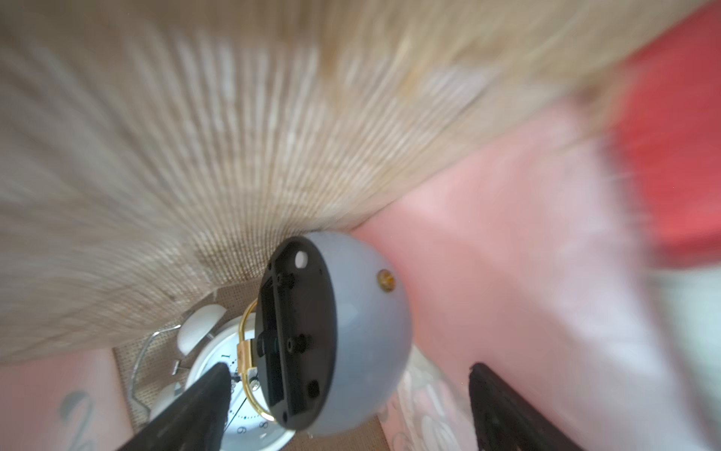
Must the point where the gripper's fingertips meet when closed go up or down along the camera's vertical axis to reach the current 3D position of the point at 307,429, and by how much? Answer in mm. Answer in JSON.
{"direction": "down", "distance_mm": 21}

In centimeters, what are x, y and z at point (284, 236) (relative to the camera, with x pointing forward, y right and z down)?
(11.2, -3.2, 0.3)

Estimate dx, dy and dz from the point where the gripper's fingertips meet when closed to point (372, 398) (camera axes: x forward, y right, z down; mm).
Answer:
(6, 7, 13)

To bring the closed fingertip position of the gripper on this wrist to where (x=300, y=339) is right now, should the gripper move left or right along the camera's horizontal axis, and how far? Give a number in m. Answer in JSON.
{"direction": "left", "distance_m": 0.023}

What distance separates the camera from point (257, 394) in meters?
0.149

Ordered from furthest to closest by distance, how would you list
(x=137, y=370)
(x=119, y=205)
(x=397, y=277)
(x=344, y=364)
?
(x=137, y=370), (x=397, y=277), (x=344, y=364), (x=119, y=205)

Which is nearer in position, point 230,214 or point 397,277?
point 230,214

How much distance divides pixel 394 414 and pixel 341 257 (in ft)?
0.449

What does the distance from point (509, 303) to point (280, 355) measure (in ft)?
0.298

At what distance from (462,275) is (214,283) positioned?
11.2 cm

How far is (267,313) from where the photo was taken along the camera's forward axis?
12.3 centimetres

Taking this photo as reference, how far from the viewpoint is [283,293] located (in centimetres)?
11.7

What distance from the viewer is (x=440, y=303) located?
10.3 centimetres

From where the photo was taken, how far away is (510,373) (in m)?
0.082

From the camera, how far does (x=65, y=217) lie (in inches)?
1.88

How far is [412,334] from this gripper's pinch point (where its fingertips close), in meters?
0.034

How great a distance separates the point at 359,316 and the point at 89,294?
3.46 inches

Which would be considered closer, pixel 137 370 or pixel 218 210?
pixel 218 210

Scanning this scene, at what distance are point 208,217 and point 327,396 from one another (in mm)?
70

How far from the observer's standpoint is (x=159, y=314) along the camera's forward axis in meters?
0.135

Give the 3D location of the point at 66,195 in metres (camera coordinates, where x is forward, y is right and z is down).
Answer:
(0.043, -0.050, -0.006)

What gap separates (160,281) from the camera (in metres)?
0.094

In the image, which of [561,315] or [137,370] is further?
[137,370]

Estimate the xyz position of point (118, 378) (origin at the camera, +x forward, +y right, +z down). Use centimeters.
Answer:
(16.2, -15.2, 9.0)

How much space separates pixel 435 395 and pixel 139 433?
0.375ft

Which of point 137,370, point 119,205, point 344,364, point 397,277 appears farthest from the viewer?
point 137,370

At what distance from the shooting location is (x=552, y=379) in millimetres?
71
